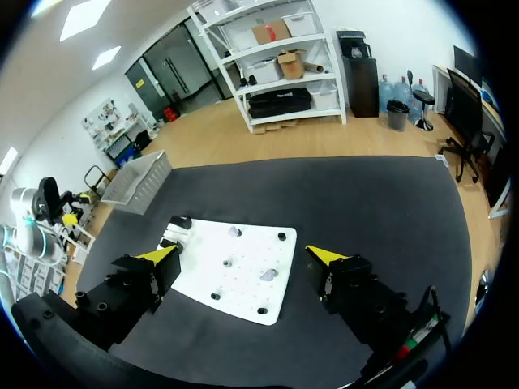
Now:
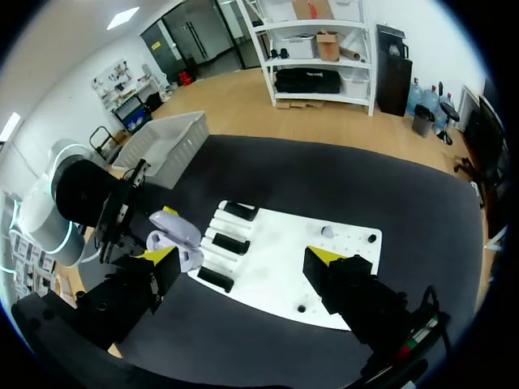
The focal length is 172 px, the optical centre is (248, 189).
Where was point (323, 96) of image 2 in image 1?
[296, 115]
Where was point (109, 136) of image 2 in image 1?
[103, 175]
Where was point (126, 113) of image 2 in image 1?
[117, 152]
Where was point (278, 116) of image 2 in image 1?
[255, 141]
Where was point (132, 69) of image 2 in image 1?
[120, 108]
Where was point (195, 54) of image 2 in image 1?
[177, 90]
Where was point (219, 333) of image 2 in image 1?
[164, 319]
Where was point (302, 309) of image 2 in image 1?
[214, 297]
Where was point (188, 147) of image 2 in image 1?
[153, 180]
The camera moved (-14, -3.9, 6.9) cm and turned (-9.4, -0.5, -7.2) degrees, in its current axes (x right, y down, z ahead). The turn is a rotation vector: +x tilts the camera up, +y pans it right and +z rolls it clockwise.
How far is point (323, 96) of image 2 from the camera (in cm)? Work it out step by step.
Same point in image 1: (296, 115)
Lens distortion: too large to triangulate
Estimated depth ≈ 152.1 cm
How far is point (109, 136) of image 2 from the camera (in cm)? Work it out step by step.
Same point in image 1: (103, 175)
Lens distortion: too large to triangulate
Estimated depth ≈ 226.7 cm
